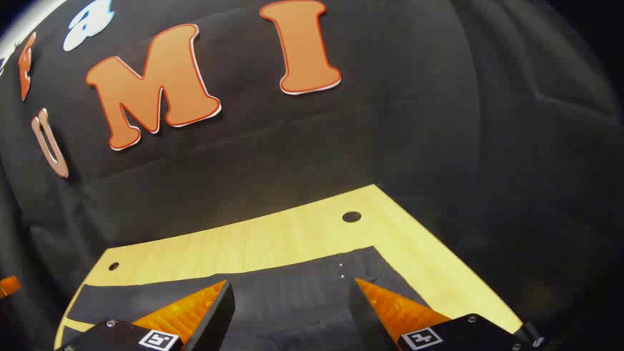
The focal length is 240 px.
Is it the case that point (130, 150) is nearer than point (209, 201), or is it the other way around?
point (130, 150)

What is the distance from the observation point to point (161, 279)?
46.3 cm

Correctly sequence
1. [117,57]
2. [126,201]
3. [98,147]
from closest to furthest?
[117,57], [98,147], [126,201]

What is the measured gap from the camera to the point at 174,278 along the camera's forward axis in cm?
47.1

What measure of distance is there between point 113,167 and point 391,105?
2.971 ft

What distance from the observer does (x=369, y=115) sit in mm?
677

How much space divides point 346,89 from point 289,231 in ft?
1.604

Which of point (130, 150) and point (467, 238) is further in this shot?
point (467, 238)

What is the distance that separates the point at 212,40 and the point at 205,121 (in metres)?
0.246

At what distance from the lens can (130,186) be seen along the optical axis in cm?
55.6

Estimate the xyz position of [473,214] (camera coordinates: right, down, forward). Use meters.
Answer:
(0.583, 0.151, 0.667)

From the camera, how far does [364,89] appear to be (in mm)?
627

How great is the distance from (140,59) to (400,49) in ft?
2.439

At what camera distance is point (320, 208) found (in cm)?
73.3

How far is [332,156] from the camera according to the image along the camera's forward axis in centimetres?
71.3

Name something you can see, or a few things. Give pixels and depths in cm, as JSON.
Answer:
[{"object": "table", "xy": [287, 238], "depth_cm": 60.2}, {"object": "dark cloth", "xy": [287, 329], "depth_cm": 31.5}]

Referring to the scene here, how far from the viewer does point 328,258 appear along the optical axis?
49.5cm

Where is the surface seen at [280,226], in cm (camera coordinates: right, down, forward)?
(-9.4, 17.3, 66.7)
